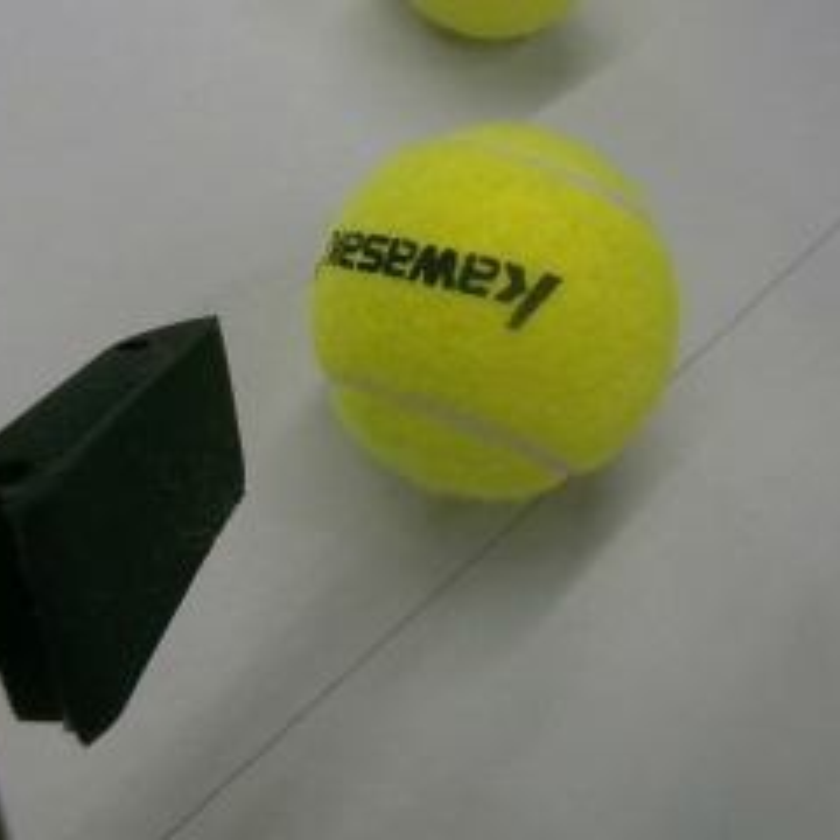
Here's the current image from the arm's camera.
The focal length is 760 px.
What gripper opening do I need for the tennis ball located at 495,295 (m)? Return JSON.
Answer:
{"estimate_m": 0.059}
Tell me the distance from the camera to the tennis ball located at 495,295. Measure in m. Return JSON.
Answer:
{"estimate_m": 0.109}
